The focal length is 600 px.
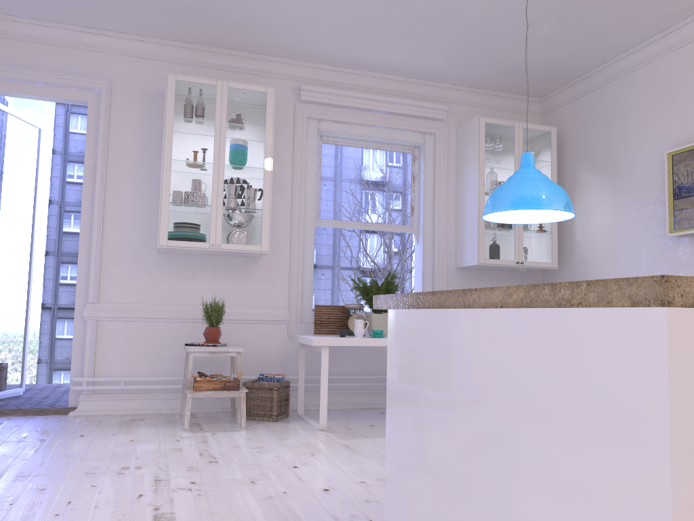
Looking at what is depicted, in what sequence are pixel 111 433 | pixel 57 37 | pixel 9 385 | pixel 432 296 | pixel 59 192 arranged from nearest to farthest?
1. pixel 432 296
2. pixel 111 433
3. pixel 57 37
4. pixel 9 385
5. pixel 59 192

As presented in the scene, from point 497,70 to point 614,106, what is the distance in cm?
102

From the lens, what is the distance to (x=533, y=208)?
11.4 ft

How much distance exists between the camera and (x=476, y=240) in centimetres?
518

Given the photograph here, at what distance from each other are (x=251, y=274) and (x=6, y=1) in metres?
2.62

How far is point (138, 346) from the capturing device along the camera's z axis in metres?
4.62

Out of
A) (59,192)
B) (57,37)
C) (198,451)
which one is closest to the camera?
(198,451)

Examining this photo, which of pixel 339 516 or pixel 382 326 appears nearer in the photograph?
pixel 339 516

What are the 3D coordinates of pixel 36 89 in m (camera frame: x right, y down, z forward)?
(-2.37, -1.30, 4.59)

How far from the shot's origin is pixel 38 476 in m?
2.78

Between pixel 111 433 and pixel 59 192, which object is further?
pixel 59 192

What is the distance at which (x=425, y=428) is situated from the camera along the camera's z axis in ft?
5.03

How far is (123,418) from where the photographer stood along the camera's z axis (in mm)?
4338

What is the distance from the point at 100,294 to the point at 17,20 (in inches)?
83.8

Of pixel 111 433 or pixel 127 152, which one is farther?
pixel 127 152

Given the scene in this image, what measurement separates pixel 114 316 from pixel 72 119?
168 inches

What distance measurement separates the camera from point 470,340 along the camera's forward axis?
4.39 feet

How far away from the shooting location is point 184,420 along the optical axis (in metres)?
3.95

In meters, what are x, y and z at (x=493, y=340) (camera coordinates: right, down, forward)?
(0.31, 0.17, 1.25)

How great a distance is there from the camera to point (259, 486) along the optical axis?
270cm

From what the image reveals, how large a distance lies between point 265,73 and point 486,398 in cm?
438

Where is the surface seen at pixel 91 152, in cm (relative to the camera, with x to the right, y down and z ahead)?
(-198, -84, 467)

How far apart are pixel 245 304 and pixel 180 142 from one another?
1370mm
